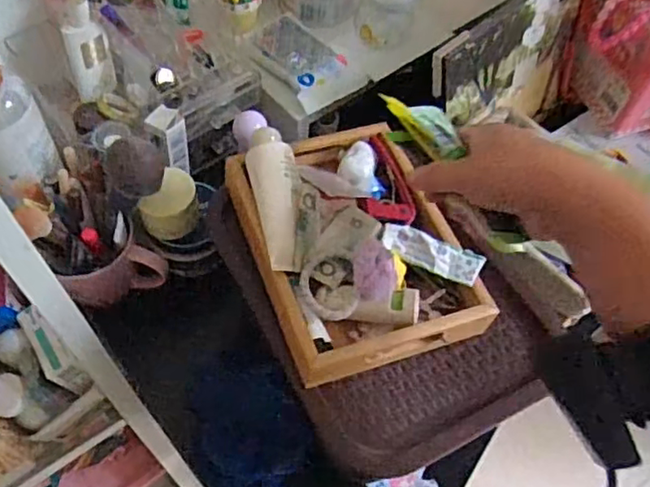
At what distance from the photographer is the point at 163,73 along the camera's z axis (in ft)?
2.106

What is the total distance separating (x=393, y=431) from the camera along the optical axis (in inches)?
18.05

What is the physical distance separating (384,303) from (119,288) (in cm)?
30.5

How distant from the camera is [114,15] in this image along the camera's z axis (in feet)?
1.978

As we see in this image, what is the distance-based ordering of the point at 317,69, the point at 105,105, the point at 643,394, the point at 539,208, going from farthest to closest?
the point at 317,69 > the point at 105,105 > the point at 539,208 > the point at 643,394

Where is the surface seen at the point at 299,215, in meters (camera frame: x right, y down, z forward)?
(-0.020, -0.022, 0.485)

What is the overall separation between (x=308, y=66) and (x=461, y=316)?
363 millimetres

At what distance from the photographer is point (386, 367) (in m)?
0.485

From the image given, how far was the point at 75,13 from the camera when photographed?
1.951ft

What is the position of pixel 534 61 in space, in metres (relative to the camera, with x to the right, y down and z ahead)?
(0.238, -0.209, 0.744)

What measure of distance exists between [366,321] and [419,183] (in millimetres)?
116

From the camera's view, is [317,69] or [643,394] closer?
[643,394]

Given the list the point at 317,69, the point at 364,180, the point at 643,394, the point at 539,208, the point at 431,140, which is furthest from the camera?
the point at 317,69

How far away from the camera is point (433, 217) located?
514 mm

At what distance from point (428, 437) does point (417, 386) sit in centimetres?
3.8

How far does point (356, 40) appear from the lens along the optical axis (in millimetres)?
756

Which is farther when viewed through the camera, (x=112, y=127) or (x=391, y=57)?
(x=391, y=57)

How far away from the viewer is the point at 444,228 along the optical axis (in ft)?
1.669

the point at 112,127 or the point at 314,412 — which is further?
the point at 112,127

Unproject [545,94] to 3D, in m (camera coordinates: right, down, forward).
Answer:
(0.271, -0.184, 0.802)

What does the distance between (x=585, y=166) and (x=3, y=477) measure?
57.9cm

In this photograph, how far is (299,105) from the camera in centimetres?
70.8

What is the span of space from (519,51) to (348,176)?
11.70 inches
